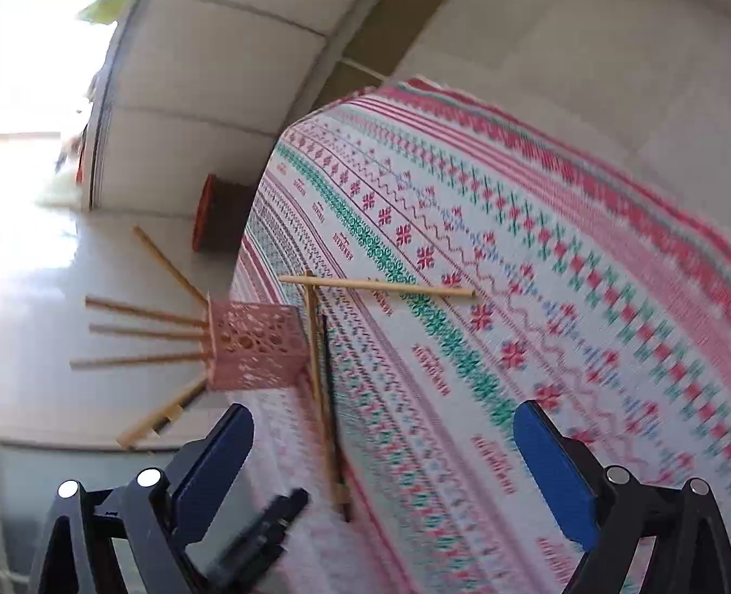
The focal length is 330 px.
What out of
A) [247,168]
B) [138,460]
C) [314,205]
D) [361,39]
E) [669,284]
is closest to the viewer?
[669,284]

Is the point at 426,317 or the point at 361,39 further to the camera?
the point at 361,39

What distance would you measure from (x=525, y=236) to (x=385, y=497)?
0.214 metres

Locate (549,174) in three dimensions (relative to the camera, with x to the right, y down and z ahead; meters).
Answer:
(0.096, -0.067, 0.149)

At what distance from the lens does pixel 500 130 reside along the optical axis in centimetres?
18.3

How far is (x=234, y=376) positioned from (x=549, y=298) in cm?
27.1

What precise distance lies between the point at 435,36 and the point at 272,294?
679 millimetres

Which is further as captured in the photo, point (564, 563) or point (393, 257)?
point (393, 257)

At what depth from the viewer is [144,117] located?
788 mm

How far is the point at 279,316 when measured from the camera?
349 millimetres

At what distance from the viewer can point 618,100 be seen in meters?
0.293

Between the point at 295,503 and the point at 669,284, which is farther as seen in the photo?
the point at 295,503

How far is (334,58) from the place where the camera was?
0.921 m

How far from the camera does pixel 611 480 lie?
56 millimetres

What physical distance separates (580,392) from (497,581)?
133mm

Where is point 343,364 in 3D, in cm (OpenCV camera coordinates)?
(-1.9, 5.9, 28.6)

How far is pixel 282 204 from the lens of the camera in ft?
1.398

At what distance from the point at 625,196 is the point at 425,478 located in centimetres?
20.9

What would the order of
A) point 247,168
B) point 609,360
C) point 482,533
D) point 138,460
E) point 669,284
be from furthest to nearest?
1. point 247,168
2. point 138,460
3. point 482,533
4. point 609,360
5. point 669,284

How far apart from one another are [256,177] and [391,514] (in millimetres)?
1211

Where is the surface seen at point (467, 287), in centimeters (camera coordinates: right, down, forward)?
(5.9, -0.6, 18.7)

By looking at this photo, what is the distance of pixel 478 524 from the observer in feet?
0.519

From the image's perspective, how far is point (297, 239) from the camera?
0.386 m
